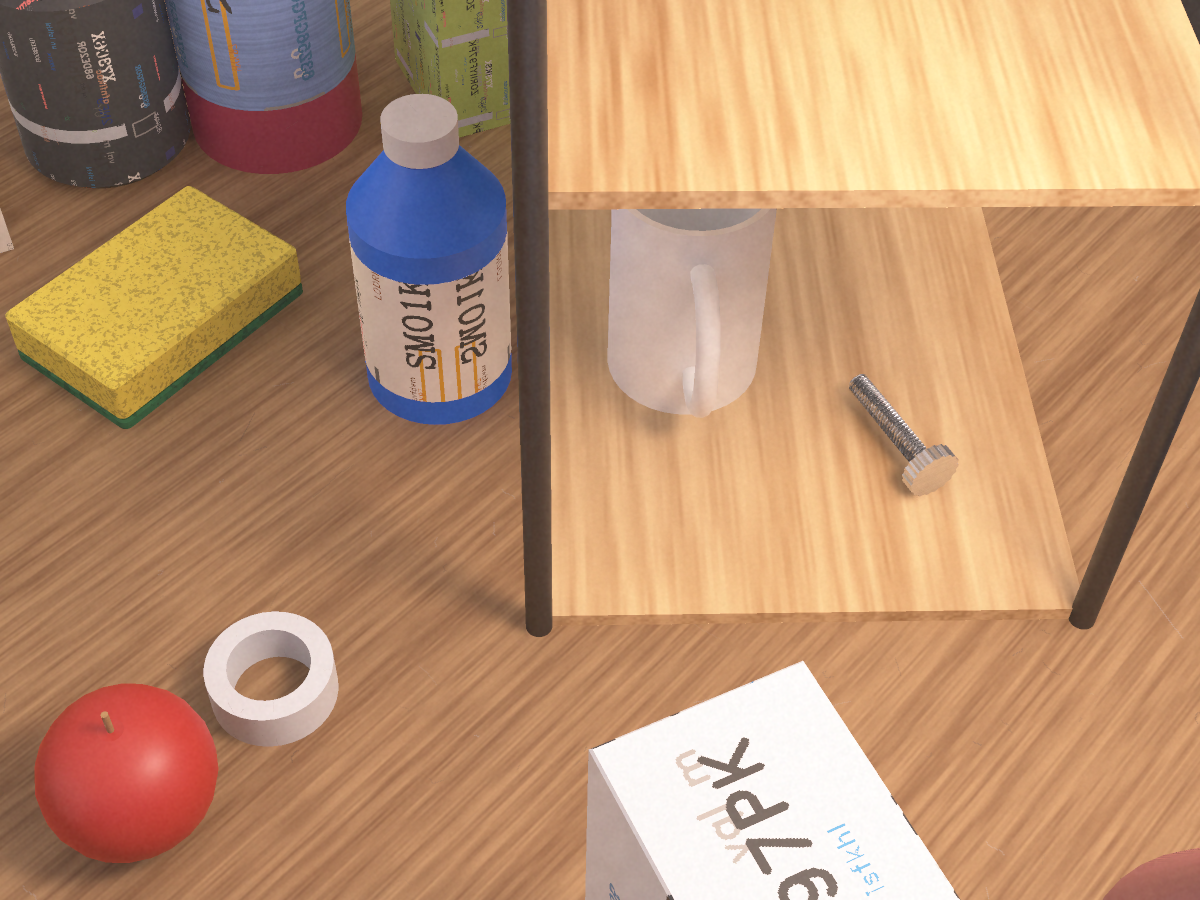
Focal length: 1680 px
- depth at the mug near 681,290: 0.682 m
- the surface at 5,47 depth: 0.777 m
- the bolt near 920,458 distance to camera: 0.697 m
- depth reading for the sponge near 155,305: 0.747 m
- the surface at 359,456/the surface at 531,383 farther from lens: The surface at 359,456
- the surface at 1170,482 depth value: 0.728 m
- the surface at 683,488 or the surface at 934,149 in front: The surface at 934,149
